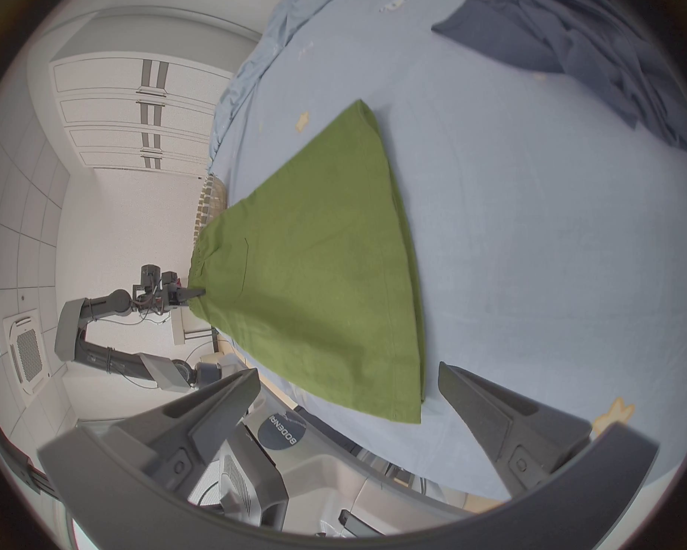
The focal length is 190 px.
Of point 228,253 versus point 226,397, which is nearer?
point 226,397

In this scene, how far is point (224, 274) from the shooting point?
0.370 m

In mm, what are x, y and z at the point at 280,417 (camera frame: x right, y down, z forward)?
(-104, 234, 265)

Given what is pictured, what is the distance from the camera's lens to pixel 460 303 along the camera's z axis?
0.372 ft

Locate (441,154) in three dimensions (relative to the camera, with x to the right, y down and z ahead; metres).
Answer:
(0.071, -0.088, 0.117)

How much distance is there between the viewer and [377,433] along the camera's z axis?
154 millimetres

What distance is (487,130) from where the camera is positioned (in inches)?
3.62

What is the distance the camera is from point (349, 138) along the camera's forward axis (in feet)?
0.534

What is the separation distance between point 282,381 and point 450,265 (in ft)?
0.943

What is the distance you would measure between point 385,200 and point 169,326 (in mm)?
3731

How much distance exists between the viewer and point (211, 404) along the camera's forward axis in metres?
0.053

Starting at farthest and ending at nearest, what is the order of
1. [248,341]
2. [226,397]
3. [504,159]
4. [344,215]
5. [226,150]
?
[226,150] > [248,341] > [344,215] > [504,159] > [226,397]

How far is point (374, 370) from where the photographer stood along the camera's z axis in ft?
0.487

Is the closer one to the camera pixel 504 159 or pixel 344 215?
pixel 504 159

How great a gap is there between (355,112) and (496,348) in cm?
22.0

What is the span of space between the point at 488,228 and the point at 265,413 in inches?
15.33

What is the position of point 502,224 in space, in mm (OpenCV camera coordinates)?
(96, -31, 94)

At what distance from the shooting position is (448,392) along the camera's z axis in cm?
7.3

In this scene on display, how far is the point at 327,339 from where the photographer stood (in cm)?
18.3

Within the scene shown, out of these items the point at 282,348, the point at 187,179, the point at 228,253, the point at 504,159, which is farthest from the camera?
the point at 187,179

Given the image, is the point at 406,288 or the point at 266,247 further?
the point at 266,247

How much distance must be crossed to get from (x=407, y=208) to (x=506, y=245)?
7.4 cm

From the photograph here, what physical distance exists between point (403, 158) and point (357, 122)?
6.1cm
